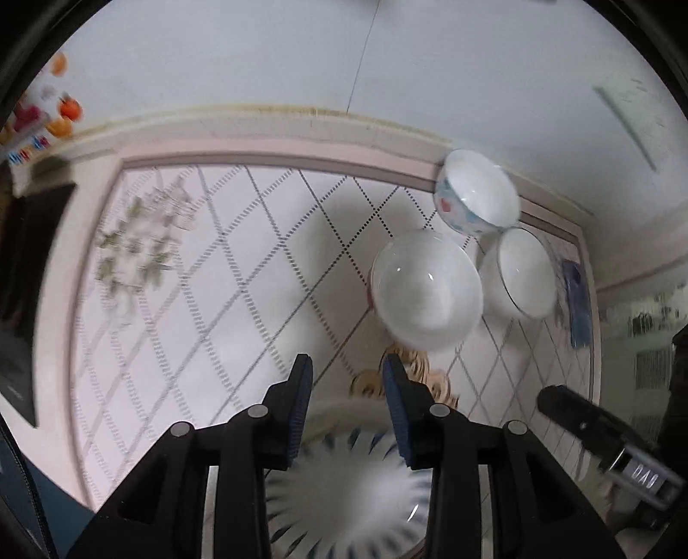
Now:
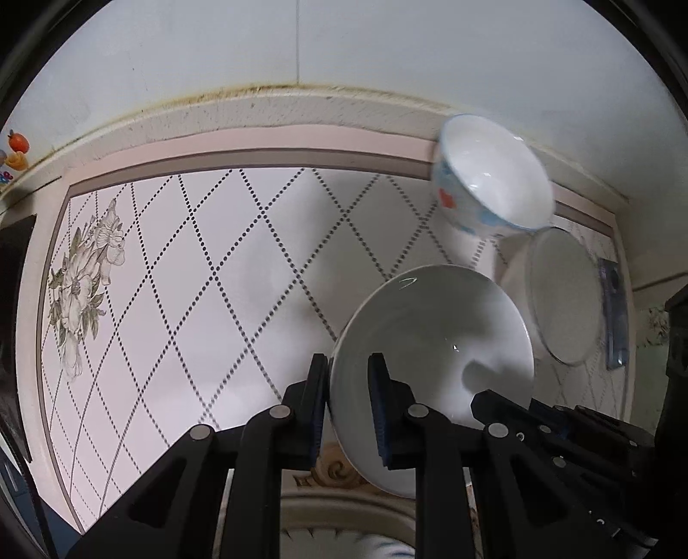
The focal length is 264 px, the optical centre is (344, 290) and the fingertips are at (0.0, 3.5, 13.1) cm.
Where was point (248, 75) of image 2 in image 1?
[311, 99]
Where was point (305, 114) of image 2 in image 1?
[348, 136]
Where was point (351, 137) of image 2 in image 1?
[380, 157]
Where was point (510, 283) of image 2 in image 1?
[486, 267]
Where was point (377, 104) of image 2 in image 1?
[401, 136]
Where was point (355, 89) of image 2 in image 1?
[386, 123]
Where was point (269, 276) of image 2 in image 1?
[325, 247]
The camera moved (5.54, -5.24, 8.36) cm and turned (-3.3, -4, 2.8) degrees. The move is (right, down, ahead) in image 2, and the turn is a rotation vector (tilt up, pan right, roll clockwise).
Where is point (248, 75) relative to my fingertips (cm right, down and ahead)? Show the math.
Same point in image 1: (311, 99)
Lens distortion: too large to triangulate
Estimated depth ≈ 17.6 cm
Right of the camera ≈ -9.2 cm
Down from the camera ≈ -20.6 cm
From the fingertips = (right, down, depth) - fingertips = (-9.2, -20.6, 17.6) - (0.0, 3.5, 13.1) = (-9.2, -24.1, 4.5) cm
Between the fingers? no
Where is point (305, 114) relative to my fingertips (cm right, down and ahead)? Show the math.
Same point in image 1: (348, 136)
Lens distortion: too large to triangulate
Estimated depth ≈ 22.1 cm
Right of the camera ≈ -3.9 cm
Down from the camera ≈ -17.8 cm
From the fingertips = (right, down, depth) - fingertips = (-3.9, -17.8, 22.1) - (0.0, 3.5, 13.1) = (-3.9, -21.3, 9.0) cm
Between the fingers? no
